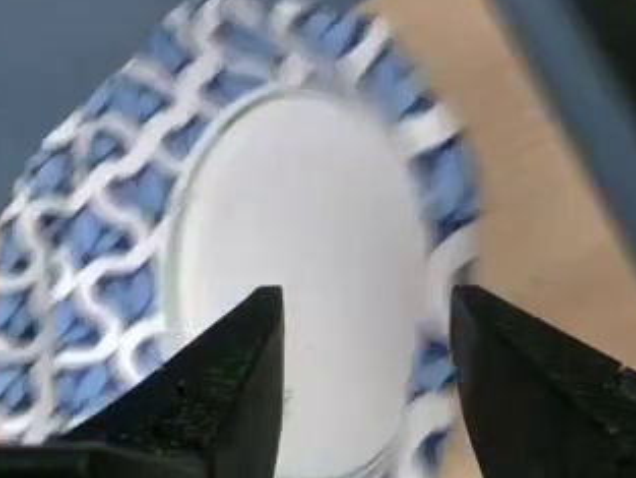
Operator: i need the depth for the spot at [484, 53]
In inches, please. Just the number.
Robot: 9.2
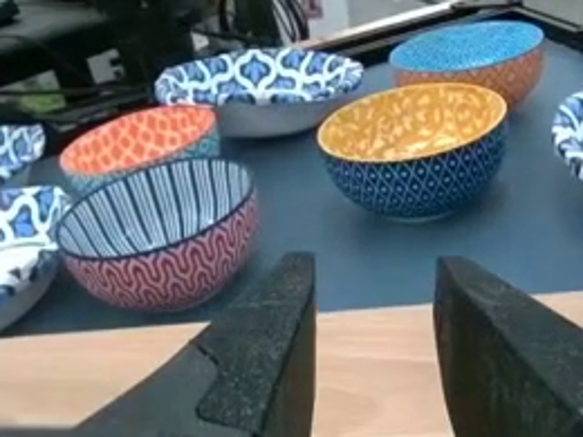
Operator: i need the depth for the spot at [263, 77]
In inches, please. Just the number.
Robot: 28.1
